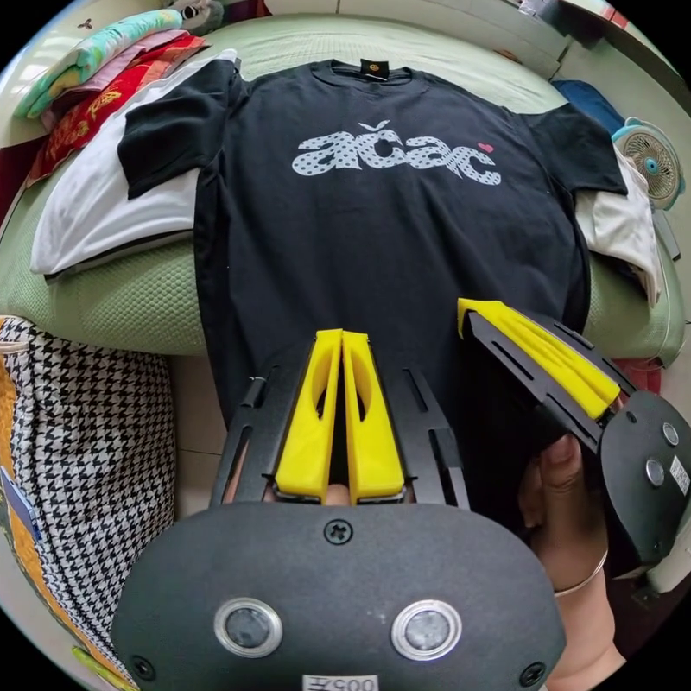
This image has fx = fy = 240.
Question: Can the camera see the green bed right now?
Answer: yes

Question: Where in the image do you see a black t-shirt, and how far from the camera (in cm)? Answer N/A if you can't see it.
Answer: column 374, row 230, 22.9 centimeters

